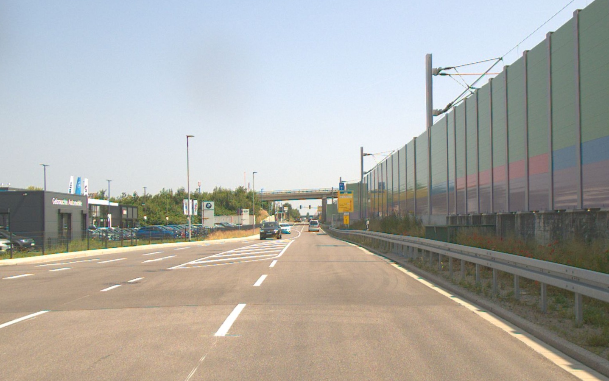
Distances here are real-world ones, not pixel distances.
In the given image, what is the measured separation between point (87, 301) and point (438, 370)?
8.17 m

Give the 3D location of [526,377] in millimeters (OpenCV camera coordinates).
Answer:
(2096, 1678, 6349)

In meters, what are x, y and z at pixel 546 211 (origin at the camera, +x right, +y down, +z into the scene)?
(6.47, 0.54, 18.07)

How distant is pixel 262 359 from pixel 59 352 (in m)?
2.41

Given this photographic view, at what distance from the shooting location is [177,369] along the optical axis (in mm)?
6768

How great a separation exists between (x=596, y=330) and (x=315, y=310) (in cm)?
422

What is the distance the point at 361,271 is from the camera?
18784 mm

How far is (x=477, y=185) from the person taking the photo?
26490 mm

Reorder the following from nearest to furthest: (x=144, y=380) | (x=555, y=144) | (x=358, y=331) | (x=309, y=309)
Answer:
(x=144, y=380)
(x=358, y=331)
(x=309, y=309)
(x=555, y=144)

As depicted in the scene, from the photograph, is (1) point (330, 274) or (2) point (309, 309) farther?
(1) point (330, 274)

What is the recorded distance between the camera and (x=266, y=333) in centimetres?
858

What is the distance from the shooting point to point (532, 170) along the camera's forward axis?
19971 millimetres

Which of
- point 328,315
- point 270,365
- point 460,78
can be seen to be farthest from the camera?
point 460,78

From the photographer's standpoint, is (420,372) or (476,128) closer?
(420,372)

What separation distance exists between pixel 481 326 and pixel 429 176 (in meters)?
28.4

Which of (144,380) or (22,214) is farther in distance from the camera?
(22,214)

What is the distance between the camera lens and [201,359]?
7.08 m

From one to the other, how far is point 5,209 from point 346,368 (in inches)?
1886

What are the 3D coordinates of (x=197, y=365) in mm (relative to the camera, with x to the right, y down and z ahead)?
(-1055, 1653, 6766)

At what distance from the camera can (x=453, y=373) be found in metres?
6.40

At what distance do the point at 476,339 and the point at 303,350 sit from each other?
2236 mm

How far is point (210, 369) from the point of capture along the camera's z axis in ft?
21.8

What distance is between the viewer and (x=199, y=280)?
54.1 ft
